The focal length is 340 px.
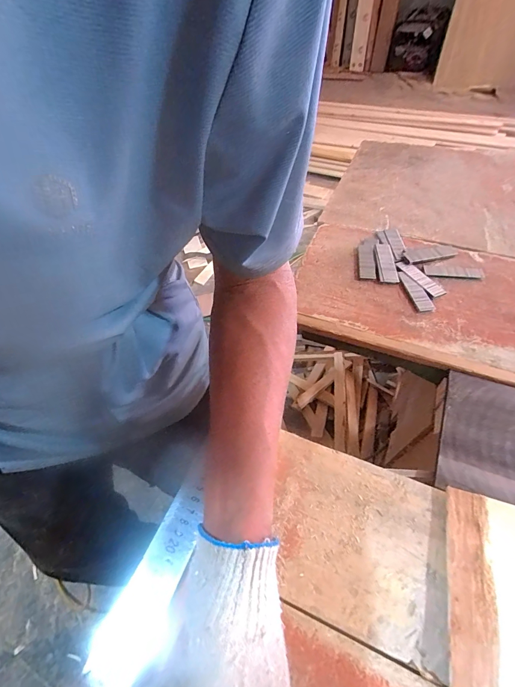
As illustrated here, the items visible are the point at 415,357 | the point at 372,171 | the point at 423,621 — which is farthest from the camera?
the point at 372,171

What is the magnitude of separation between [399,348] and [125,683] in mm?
418

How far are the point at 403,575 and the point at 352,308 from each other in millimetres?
324

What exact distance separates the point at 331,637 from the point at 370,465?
0.154 meters

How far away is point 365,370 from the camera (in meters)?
1.359

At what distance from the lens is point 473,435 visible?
0.382 metres

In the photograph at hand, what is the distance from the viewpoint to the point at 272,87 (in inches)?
6.76

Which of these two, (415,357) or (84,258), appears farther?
(415,357)

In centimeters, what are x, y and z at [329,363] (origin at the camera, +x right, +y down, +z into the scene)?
(26.7, 7.4, 125.4)

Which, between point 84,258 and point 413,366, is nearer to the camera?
point 84,258

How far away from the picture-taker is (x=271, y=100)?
176 millimetres

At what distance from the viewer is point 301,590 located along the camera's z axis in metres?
0.302

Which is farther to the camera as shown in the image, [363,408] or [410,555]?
[363,408]

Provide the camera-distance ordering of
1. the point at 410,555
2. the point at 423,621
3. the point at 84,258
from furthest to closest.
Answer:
the point at 410,555, the point at 423,621, the point at 84,258

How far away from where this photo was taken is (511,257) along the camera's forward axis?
0.552 metres

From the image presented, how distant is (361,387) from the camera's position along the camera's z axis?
1251mm

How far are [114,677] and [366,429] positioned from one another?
3.307 feet

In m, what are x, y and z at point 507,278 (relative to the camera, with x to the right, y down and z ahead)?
(0.387, -0.101, 0.528)

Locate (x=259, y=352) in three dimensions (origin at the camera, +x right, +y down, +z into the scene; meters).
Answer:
(0.002, 0.007, 0.293)

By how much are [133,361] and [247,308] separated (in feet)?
0.451

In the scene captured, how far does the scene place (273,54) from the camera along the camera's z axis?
0.530 feet

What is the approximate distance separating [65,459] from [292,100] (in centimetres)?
44.3

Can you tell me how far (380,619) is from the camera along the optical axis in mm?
288
